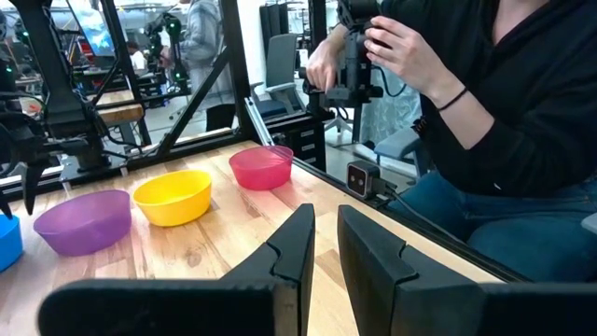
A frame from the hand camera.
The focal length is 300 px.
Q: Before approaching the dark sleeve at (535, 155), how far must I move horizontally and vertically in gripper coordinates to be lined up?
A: 30.8 centimetres right, then 6.2 centimetres down
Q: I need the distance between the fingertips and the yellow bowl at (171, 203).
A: 36.6 centimetres
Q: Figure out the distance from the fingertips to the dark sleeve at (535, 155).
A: 43.1 centimetres
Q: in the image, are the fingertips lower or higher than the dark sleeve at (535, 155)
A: lower
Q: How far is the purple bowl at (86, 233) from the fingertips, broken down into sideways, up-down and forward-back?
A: 28.9 centimetres left, then 15.2 centimetres down, then 24.0 centimetres forward
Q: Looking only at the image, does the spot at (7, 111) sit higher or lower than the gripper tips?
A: higher
